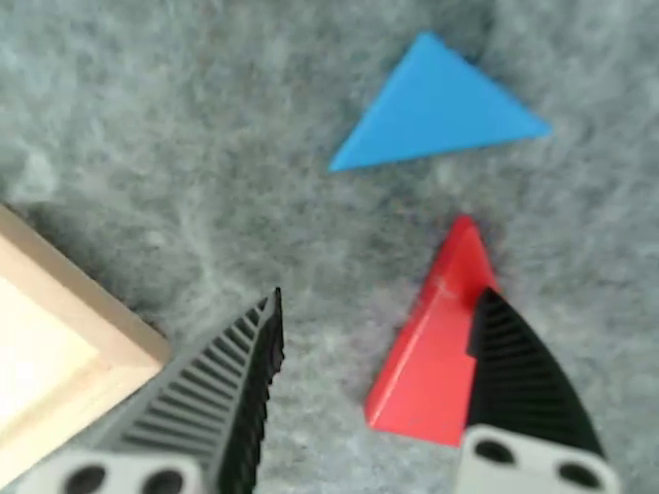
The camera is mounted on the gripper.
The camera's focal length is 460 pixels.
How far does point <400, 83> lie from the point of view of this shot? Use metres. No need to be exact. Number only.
0.09
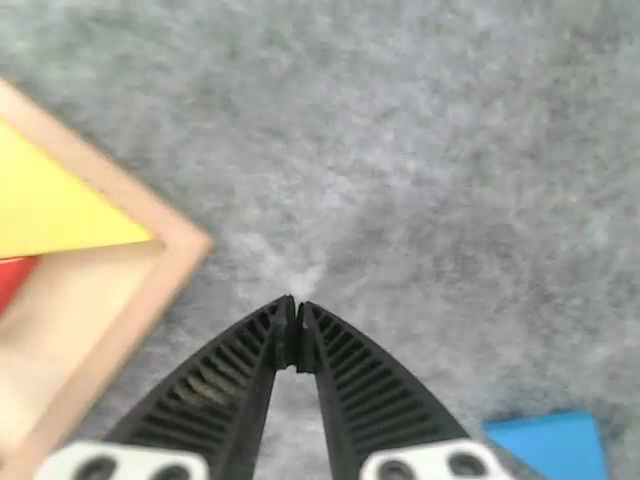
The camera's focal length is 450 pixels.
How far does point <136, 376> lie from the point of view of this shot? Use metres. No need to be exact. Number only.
0.16
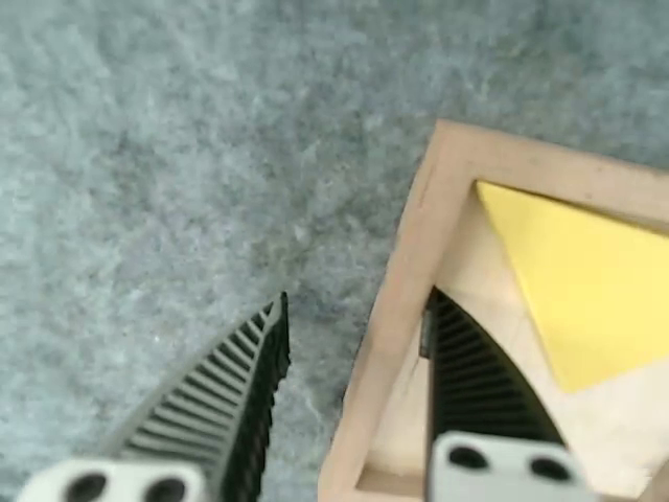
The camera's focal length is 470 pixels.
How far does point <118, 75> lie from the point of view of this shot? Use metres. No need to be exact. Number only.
0.09
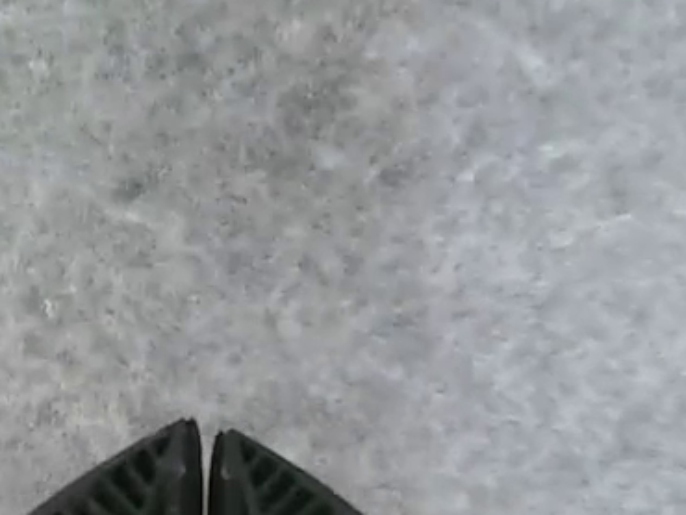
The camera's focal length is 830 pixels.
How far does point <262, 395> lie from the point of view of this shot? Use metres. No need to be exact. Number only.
0.21
